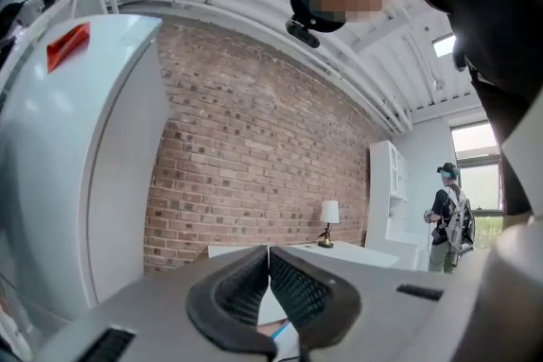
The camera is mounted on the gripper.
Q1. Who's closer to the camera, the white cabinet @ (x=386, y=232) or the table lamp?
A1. The table lamp.

